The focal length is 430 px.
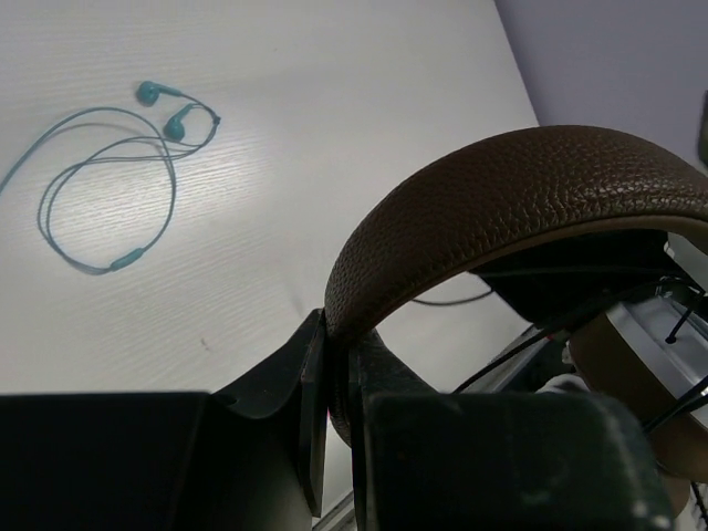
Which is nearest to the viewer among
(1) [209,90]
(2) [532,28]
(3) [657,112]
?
(1) [209,90]

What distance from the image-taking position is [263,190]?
0.415 metres

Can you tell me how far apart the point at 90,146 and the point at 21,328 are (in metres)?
0.143

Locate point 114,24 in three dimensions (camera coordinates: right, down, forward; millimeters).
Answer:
(-202, -205, 356)

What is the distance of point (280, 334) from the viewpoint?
0.401 metres

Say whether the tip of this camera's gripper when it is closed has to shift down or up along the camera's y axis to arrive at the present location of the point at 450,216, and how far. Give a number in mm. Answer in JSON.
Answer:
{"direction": "up", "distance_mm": 28}

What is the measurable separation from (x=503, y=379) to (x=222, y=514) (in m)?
0.586

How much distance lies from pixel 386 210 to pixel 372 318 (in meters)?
0.026

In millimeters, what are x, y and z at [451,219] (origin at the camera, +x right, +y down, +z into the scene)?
(20, -11, 92)

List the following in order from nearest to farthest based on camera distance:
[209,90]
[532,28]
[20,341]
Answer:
[20,341] → [209,90] → [532,28]

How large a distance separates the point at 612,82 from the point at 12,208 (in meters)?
0.780

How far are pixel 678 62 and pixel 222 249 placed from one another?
672mm

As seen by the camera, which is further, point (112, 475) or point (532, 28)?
point (532, 28)

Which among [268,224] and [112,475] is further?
[268,224]

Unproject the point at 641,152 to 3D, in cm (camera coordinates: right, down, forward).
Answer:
(5.9, -2.5, 8.9)

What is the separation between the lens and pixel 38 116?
0.314 metres

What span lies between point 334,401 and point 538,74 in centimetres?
79.7

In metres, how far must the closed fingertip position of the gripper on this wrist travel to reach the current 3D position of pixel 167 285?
0.248

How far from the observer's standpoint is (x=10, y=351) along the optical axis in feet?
0.931

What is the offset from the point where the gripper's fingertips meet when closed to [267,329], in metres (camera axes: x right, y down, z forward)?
(-0.076, 0.036, 0.245)

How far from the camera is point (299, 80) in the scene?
1.511 ft

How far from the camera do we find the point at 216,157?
0.391 meters

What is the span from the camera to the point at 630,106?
0.664 metres

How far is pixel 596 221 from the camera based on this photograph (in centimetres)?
8.5

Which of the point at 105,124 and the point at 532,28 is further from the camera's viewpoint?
the point at 532,28

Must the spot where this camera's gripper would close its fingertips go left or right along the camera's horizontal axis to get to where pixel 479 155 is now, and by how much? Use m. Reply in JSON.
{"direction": "right", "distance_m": 0.034}

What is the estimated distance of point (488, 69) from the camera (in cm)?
68.7
